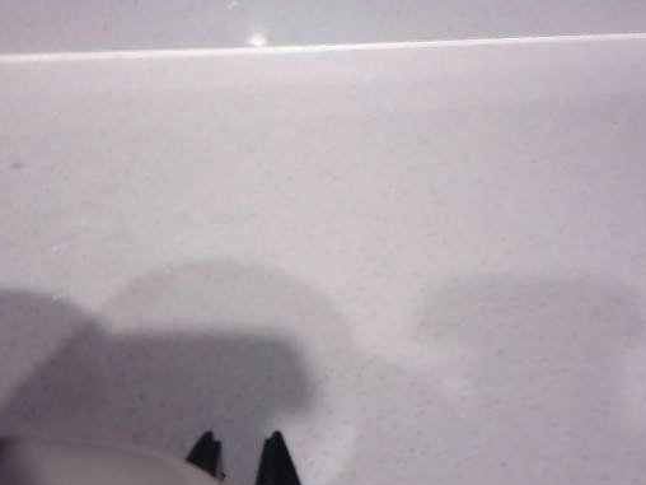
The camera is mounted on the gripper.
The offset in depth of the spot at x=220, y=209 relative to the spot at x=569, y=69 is -5.0 inches.
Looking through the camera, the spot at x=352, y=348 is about 8.5 inches away.
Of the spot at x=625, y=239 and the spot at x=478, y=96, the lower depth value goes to the spot at x=625, y=239.
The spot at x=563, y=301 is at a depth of 9.7 inches.
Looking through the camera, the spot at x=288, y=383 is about 7.9 inches away.
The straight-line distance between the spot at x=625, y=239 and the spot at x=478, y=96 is 4.6 inches.
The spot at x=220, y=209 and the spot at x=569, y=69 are 10.2 inches apart.
